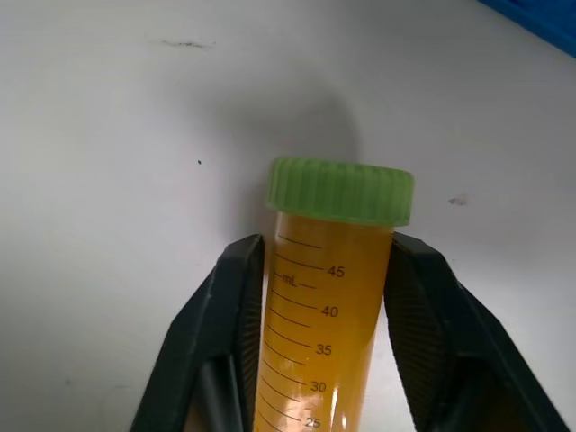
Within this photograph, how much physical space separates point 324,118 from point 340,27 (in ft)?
0.09

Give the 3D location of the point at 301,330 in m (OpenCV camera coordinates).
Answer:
(0.004, 0.028, 0.085)

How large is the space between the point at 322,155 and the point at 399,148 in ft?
0.07

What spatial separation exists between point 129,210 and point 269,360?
0.06m

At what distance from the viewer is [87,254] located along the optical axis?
0.365 ft

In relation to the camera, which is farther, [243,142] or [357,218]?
[243,142]

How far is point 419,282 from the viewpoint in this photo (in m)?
0.07

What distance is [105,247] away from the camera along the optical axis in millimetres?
111

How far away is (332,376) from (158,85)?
0.09 meters

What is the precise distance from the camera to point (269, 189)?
89 millimetres

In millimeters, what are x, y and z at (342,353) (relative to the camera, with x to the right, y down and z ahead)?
(14, 33, 85)

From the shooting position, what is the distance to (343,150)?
0.11 m

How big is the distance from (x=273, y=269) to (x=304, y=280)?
0.036 feet

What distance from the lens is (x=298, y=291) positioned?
0.279 feet

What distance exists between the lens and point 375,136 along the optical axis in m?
0.10

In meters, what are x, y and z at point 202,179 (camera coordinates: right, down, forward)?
(-0.025, -0.011, 0.108)

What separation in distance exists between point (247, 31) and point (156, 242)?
0.227 ft

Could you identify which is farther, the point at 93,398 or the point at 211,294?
the point at 93,398

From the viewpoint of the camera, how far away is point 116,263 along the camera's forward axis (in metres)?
0.11

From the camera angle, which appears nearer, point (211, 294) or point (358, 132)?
point (211, 294)

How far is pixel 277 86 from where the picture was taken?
10.5 centimetres
